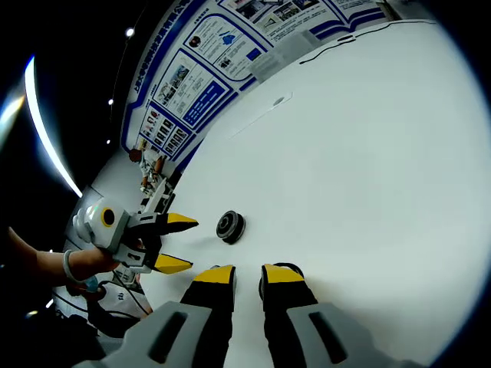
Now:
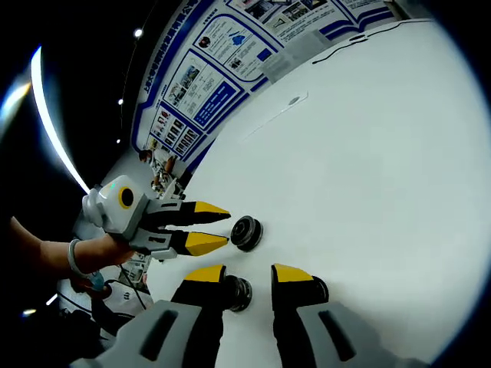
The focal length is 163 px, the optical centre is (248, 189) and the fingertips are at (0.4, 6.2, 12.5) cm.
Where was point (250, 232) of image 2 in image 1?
[233, 225]
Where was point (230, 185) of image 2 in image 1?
[217, 183]
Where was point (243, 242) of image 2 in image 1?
[227, 235]
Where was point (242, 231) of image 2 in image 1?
[226, 225]
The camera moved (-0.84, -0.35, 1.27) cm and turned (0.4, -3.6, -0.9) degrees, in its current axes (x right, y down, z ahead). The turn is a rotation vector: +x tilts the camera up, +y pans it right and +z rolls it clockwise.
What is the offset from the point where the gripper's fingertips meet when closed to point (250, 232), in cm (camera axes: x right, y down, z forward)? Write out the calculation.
Same point in image 1: (233, 225)
Lens distortion: small
With the camera's turn undone = (233, 225) rotated by (-0.4, 3.6, 0.9) degrees = (243, 226)
Shift in x = 243 − 250 = -7 px, too small to triangulate
Depth ≈ 18.6 cm
Right of the camera = (x − centre x) × depth / focal length = (250 − 248) × 18.6 / 163 = 0.2 cm
Down from the camera = (y − centre y) × depth / focal length = (232 − 189) × 18.6 / 163 = 4.9 cm
From the fingertips = (right, down, depth) − fingertips = (0.2, 4.9, 18.6) − (0.4, 6.2, 12.5) = (-0.2, -1.3, 6.1) cm
If I closed now, would that point be between the fingertips? no
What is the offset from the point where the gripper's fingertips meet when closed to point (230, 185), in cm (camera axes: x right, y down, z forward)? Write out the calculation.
Same point in image 1: (217, 183)
Lens distortion: small
With the camera's turn undone = (217, 183) rotated by (-0.4, 3.6, 0.9) degrees = (228, 184)
Shift in x = 228 − 230 = -2 px, too small to triangulate
Depth ≈ 36.8 cm
Right of the camera ≈ -4.1 cm
Down from the camera ≈ -1.1 cm
From the fingertips = (right, down, depth) − fingertips = (-4.1, -1.1, 36.8) − (0.4, 6.2, 12.5) = (-4.5, -7.3, 24.3) cm
If I closed now, would that point be between the fingertips? no
